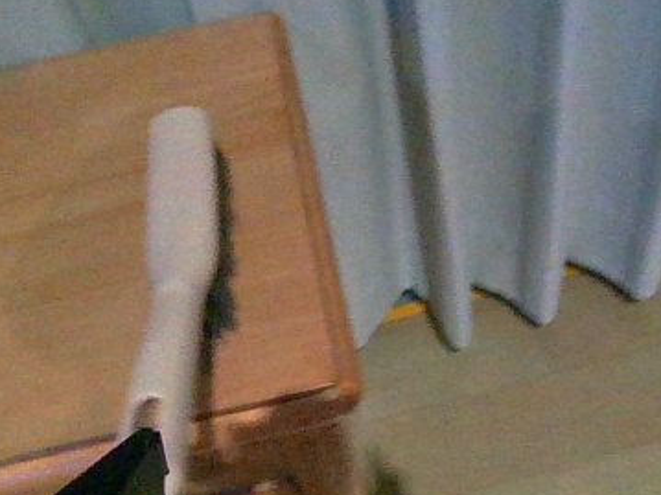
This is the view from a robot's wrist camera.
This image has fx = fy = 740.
Measured along the approach axis, the fingertips are short of the smooth pale pink plastic handle seen at (183, 170) by 32.0 cm.
The TCP must translate sideways to align with the smooth pale pink plastic handle seen at (183, 170), by 13.1 cm left.
